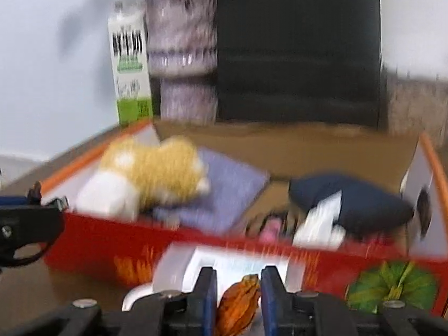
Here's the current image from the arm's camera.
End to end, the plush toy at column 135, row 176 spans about 11.3cm.
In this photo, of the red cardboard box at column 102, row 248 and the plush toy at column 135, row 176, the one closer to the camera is the red cardboard box.
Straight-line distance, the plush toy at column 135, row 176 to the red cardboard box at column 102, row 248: 7.8cm.
